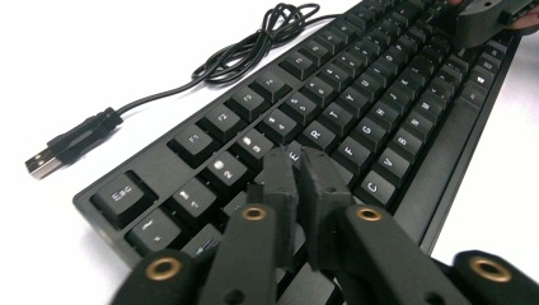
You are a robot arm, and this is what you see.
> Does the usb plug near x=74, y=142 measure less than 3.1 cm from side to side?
Yes.
